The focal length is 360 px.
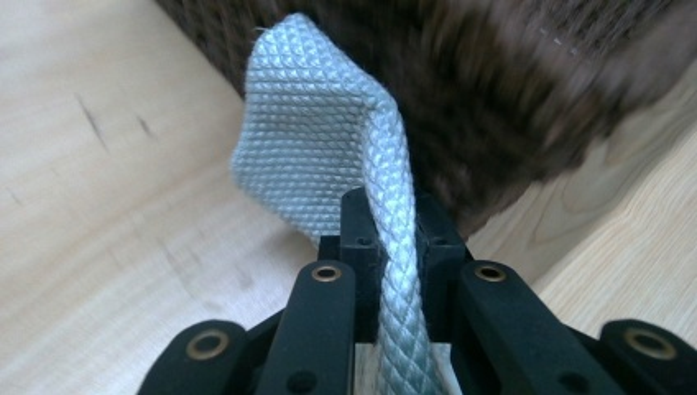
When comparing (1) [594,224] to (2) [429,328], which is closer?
(2) [429,328]

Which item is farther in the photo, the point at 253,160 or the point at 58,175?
the point at 58,175

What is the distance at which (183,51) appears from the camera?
0.210 meters

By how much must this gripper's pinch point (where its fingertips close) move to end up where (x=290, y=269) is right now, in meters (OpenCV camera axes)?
(-0.036, 0.025, 0.045)

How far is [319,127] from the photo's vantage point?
0.101 m

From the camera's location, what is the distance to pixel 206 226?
0.534 feet

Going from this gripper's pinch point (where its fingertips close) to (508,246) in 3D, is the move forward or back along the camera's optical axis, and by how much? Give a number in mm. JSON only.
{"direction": "forward", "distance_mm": 57}

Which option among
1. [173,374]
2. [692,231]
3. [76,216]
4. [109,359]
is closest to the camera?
[173,374]

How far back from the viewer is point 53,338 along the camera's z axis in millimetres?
137

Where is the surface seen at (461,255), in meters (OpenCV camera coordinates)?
(0.025, 0.013, 0.078)

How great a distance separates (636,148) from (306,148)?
0.662 ft

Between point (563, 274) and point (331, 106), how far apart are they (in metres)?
0.140

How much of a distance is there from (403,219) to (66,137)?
18.4 cm

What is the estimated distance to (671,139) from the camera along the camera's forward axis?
20.8 centimetres

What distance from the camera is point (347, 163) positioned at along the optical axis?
4.33 inches

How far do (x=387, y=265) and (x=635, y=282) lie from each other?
0.154 m

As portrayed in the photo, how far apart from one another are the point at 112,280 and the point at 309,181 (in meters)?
0.100

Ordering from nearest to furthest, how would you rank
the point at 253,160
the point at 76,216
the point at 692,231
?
the point at 253,160 → the point at 76,216 → the point at 692,231

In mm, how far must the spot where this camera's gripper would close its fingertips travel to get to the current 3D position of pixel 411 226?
28

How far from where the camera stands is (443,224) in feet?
0.278

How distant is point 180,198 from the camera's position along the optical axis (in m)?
0.168

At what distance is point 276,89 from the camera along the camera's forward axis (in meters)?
0.094

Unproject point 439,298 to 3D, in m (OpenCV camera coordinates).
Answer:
(0.021, 0.023, 0.080)

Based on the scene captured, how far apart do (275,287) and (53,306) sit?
8.8 centimetres

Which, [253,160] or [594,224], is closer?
[253,160]

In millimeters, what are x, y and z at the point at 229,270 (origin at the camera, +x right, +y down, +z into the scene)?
(-51, 32, 155)

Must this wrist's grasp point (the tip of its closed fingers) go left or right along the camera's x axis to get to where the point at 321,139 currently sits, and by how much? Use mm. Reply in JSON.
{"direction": "left", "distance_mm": 18}
